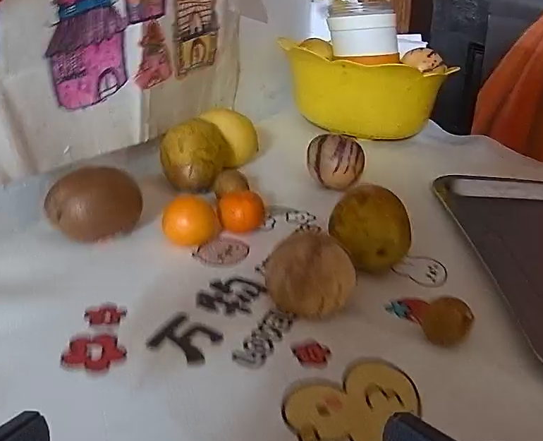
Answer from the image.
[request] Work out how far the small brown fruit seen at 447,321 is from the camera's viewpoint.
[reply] The depth is 256mm.
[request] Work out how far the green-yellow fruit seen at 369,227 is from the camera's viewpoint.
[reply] The depth is 305mm.
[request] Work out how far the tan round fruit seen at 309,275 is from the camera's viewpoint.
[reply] The depth is 260mm.
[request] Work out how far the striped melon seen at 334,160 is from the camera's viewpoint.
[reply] The depth is 433mm.
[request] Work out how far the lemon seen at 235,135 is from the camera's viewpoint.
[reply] The depth is 459mm.
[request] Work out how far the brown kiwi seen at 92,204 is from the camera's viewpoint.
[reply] The depth is 308mm.
